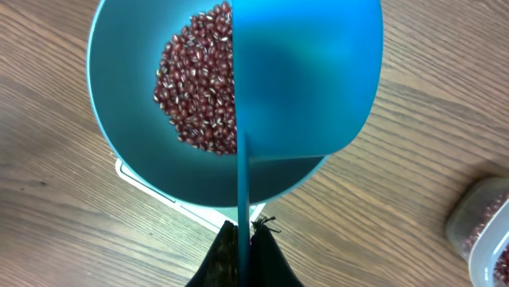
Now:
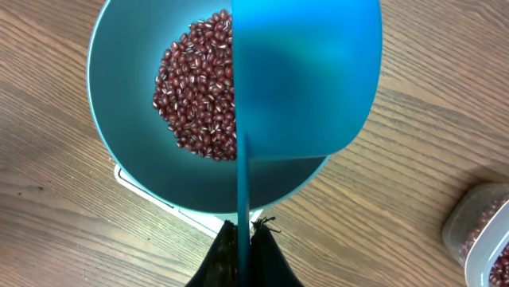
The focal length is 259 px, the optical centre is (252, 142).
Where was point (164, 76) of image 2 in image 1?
[165, 70]
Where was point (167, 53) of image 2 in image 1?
[168, 46]
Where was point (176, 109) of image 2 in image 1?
[177, 103]
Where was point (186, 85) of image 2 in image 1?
[187, 79]
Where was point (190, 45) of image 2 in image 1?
[191, 37]
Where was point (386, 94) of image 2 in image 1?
[389, 87]
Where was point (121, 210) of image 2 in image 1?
[123, 205]
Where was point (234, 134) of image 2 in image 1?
[235, 128]
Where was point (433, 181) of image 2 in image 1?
[437, 175]
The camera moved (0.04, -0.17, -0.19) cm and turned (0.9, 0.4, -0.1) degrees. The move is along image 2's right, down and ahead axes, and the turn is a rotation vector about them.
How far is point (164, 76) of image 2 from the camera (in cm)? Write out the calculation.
Match in image 1: (165, 70)
Lens distortion: small
With the camera's turn undone = (165, 70) rotated by (-0.9, -0.4, 0.1) degrees = (163, 74)
Parallax in y = 74 - 76 = -2 px, too small to triangulate
Depth ≈ 20.9 cm
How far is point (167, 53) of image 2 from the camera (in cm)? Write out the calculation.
Match in image 1: (168, 46)
Lens distortion: small
With the camera's turn undone = (168, 46) rotated by (-0.9, -0.4, 0.1) degrees = (167, 50)
Parallax in y = 50 - 53 = -3 px, too small to triangulate
Depth ≈ 20.9 cm
